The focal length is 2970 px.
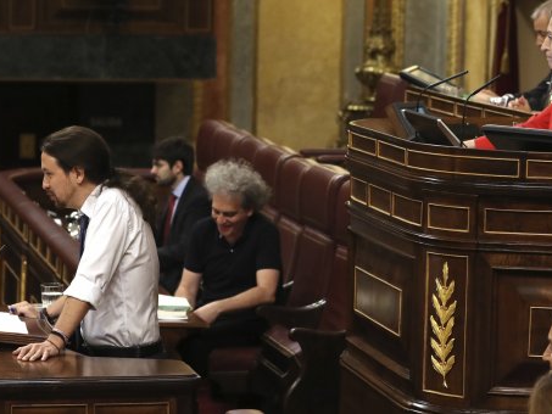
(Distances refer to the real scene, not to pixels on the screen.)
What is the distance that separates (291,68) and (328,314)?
12.4 metres

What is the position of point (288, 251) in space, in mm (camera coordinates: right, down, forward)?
(57, 207, 13772)

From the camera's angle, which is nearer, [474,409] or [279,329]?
[474,409]

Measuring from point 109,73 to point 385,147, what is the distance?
11855 millimetres

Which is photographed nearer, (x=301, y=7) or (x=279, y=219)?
(x=279, y=219)

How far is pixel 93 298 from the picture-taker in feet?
28.7

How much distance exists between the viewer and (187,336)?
39.8 ft

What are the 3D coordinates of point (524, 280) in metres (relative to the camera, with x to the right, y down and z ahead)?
(0.77, 0.23, 9.24)

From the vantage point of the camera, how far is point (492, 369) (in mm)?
9331

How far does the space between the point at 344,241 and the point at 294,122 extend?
1234 centimetres

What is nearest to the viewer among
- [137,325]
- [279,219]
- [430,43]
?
[137,325]

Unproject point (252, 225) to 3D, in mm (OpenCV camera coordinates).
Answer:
(-98, 80, 12581)

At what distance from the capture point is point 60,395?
8.46m

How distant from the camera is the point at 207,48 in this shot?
72.1ft

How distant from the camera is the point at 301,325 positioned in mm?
12189

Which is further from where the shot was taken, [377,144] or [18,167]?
[18,167]

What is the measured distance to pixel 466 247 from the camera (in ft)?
30.4

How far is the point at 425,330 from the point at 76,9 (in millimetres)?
12497

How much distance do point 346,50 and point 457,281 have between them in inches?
606

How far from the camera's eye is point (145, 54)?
21.8m

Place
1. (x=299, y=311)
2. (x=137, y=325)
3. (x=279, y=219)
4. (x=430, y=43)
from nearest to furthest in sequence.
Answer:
1. (x=137, y=325)
2. (x=299, y=311)
3. (x=279, y=219)
4. (x=430, y=43)

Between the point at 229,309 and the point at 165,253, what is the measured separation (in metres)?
2.10

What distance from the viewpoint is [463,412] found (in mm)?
9316
